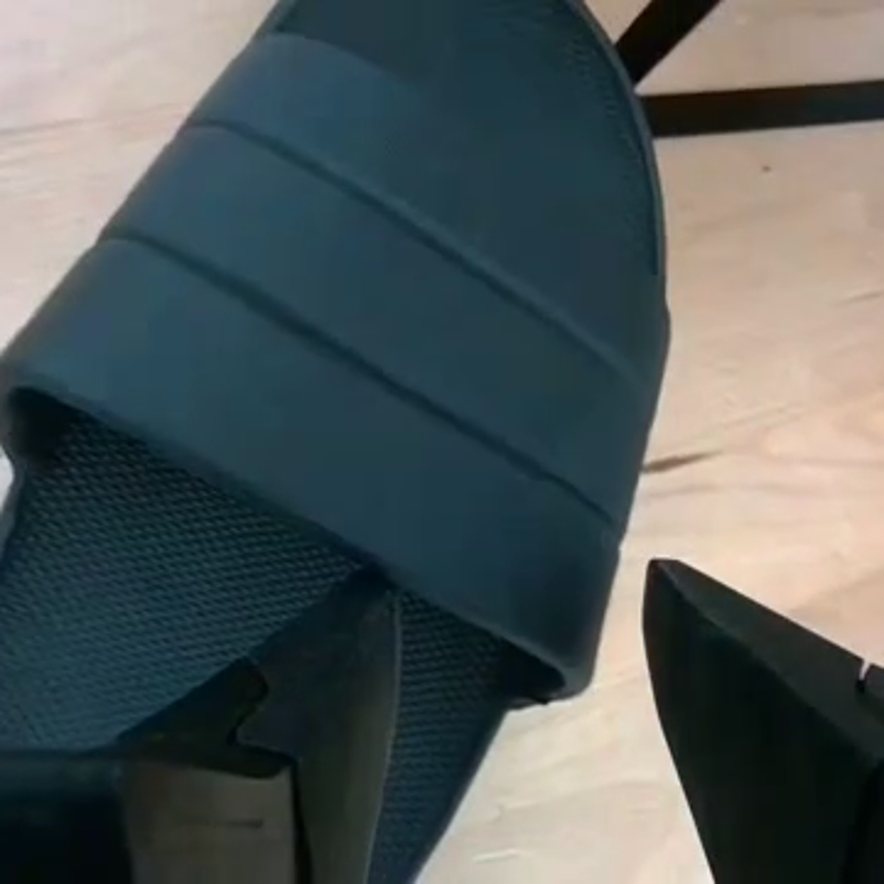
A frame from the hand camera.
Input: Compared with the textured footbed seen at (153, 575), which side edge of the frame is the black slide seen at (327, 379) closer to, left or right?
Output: Right
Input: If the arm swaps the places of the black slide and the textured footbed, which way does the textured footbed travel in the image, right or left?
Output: Right
